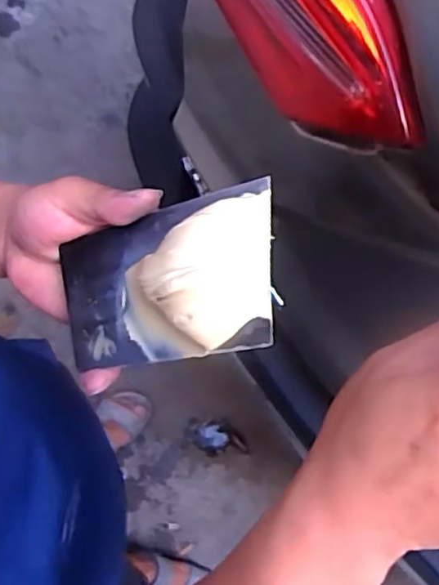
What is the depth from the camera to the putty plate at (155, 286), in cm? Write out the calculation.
Edge pixels: (64, 289), (272, 260)
Actual span across the view ≈ 10.2 cm
Apparent span = √((272 - 64)² + (289 - 260)²) = 210 px
Focal length ≈ 650 px
Distance from the camera = focal length · actual span / apparent span = 650 · 10.2 / 210 = 31.6 cm
